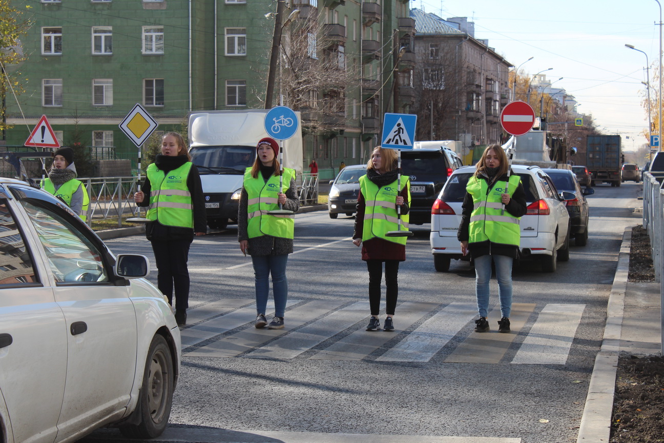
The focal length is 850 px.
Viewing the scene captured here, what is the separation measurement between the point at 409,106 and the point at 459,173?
61679 mm

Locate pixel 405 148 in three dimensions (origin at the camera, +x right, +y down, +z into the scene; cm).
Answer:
(109, -109, 1269)

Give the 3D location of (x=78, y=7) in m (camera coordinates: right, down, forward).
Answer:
(-14.59, -12.32, 49.12)

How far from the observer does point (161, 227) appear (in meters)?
8.43

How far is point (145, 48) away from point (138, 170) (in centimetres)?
2976

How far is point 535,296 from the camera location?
10695mm

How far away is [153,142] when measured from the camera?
38219 millimetres

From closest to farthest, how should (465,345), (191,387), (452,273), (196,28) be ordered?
(191,387) < (465,345) < (452,273) < (196,28)

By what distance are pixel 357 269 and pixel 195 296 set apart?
3452 mm

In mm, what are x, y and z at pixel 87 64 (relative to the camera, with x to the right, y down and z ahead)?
(-14126, -9086, 49344)

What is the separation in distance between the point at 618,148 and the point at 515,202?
5889 centimetres

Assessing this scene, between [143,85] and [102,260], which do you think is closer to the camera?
[102,260]

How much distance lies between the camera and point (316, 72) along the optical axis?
43.4m

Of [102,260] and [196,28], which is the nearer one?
[102,260]

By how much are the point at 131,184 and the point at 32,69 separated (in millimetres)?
29932

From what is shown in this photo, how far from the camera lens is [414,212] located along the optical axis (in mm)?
18969

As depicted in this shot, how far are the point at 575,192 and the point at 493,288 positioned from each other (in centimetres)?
684

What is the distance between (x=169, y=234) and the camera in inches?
332

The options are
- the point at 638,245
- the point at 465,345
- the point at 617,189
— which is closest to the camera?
the point at 465,345

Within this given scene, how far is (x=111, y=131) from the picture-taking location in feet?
163

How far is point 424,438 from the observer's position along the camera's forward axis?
4.89m

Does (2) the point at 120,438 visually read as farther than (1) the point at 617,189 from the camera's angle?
No

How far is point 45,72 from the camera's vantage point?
49688 millimetres
